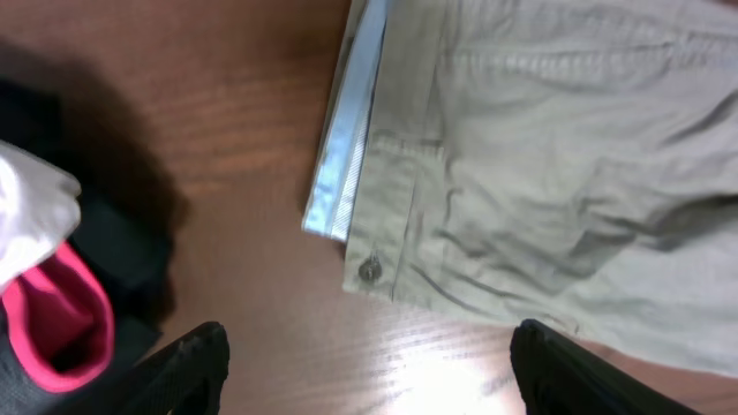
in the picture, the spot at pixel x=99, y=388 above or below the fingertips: below
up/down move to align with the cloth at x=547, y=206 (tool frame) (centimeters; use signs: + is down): 4.6
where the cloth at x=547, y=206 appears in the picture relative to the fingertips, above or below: above
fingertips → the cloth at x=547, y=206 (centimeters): 22.0
